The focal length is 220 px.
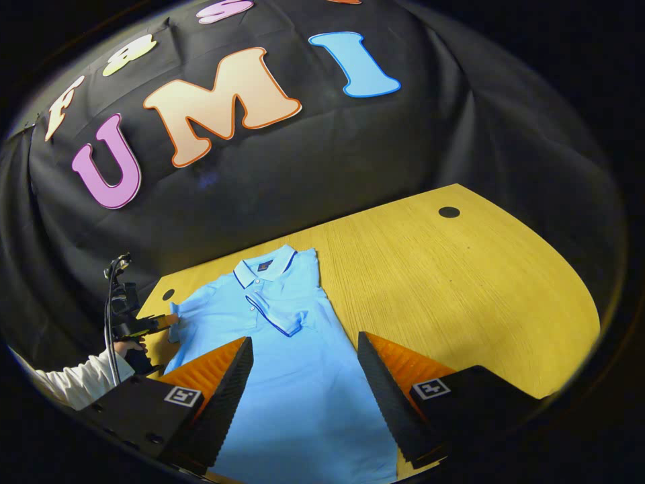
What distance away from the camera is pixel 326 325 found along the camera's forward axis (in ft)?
0.970

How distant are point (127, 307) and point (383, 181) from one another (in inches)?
26.65

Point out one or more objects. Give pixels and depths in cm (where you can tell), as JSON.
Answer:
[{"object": "yellow wooden worktop", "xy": [476, 289], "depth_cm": 26.8}, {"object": "white sleeve", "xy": [80, 384]}, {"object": "light blue polo shirt", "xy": [282, 376], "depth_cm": 24.1}]

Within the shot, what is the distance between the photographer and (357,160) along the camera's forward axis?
0.528 metres

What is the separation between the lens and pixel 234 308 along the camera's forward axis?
411 millimetres

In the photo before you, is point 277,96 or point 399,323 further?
point 277,96

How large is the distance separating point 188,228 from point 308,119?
19.03 inches

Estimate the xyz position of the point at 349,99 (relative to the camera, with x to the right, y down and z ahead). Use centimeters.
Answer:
(7.8, -41.0, 43.3)

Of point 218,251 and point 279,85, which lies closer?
point 279,85

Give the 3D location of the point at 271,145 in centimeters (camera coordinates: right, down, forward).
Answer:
(-12.1, -27.2, 47.3)

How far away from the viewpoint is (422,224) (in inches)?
18.02

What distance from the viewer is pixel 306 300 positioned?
35.8cm

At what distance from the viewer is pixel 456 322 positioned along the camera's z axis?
238mm

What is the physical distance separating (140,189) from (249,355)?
2.054 feet

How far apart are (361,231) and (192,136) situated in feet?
1.669

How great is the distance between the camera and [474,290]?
270mm

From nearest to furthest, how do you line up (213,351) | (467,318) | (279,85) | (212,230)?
(213,351) → (467,318) → (279,85) → (212,230)

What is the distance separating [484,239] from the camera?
34.8 centimetres
